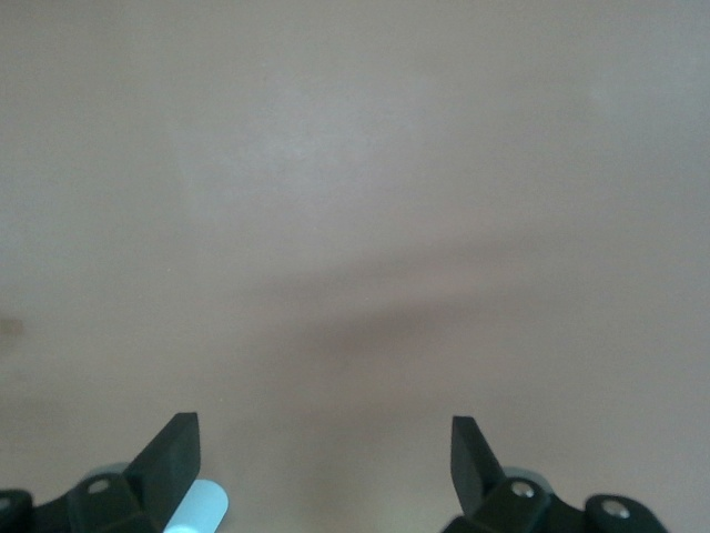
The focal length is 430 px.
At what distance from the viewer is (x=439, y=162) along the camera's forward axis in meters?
0.57

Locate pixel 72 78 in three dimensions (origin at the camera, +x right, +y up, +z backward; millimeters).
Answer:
(-362, 241, -540)

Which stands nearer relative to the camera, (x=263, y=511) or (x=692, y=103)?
(x=692, y=103)

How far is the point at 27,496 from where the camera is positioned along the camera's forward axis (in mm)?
101

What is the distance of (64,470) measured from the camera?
629 mm

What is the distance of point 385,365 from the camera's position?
61.3cm

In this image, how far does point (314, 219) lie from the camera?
0.58 meters

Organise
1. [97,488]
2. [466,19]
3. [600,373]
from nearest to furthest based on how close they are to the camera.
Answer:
[97,488]
[466,19]
[600,373]

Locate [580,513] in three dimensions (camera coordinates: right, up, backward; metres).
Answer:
(0.053, -0.059, -0.102)

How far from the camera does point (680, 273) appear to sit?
0.60m

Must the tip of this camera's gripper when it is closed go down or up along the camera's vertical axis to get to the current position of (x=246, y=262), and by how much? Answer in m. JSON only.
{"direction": "up", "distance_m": 0.067}

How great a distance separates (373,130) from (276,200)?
0.513 ft

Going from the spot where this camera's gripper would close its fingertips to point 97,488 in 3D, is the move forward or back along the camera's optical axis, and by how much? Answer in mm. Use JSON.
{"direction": "back", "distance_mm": 62}

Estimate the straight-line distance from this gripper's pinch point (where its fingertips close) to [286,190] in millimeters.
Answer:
444

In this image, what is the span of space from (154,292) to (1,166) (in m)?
0.25

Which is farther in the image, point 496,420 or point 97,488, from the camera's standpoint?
point 496,420

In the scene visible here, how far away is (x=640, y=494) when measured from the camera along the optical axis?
0.66 meters

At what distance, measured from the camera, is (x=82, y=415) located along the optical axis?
2.019 ft

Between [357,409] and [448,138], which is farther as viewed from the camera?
[357,409]

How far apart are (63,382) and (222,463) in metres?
0.25

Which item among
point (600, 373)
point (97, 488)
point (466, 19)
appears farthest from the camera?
point (600, 373)

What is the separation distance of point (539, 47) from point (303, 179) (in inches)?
13.72

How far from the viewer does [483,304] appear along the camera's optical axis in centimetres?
60.1

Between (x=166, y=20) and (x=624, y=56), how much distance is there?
1.918ft

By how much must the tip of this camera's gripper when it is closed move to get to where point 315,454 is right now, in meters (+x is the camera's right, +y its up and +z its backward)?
(-0.052, -0.217, -0.470)

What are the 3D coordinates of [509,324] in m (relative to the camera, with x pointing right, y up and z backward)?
(0.215, -0.080, -0.607)

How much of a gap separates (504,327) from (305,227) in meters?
0.31
